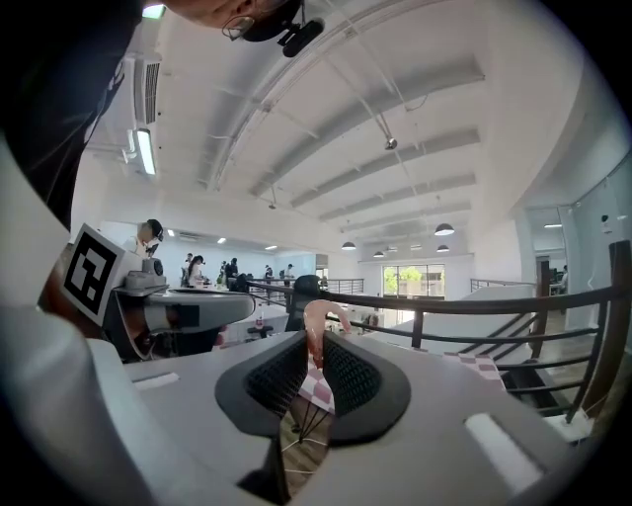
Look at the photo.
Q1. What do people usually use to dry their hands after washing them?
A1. A towel

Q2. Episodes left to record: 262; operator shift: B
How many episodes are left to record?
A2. There are 262 episodes left to record.

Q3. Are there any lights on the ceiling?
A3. Yes, there are several.

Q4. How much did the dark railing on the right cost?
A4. The photo can't show what the railing cost, so I can't tell.

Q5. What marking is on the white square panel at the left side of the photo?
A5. It has a black-and-white blocky square marker, like a printed code tag.

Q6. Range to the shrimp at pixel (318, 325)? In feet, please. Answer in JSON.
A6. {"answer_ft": 0.4}

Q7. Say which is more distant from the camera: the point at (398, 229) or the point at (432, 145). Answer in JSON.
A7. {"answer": "point at (398, 229)"}

